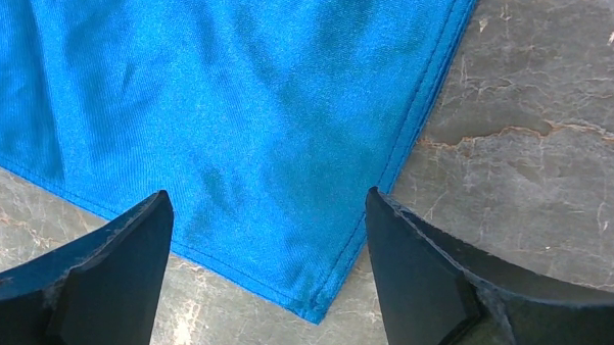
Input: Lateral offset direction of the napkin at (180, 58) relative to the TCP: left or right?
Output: left
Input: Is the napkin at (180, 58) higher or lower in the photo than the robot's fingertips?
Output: higher
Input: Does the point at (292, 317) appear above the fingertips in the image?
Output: no
